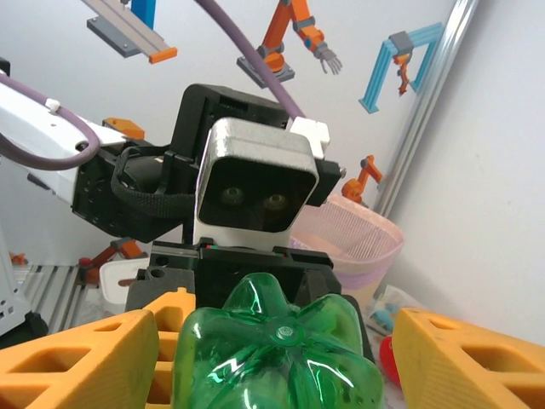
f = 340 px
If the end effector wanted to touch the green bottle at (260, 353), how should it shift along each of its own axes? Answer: 0.2 in left, then 0.0 in down, then 0.3 in back.
